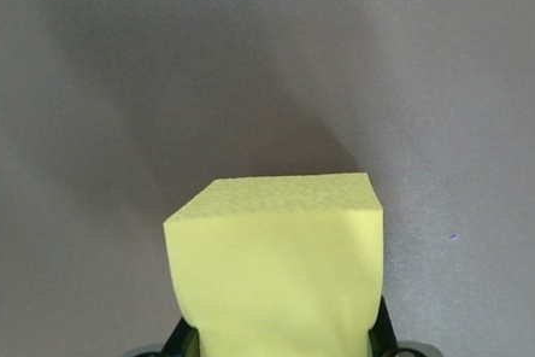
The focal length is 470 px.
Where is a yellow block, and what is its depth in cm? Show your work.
Pixel: (276, 257)
Opposite edges: (179, 305), (380, 297)
Size in pixels = √((380 - 179)² + (305 - 297)²) = 201 px
Actual size ≈ 5.5 cm
Depth = focal length × actual size / size in pixels = 470 × 5.5 / 201 = 12.9 cm
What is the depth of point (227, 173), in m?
0.20
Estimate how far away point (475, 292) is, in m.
0.20
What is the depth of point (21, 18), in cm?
18.8
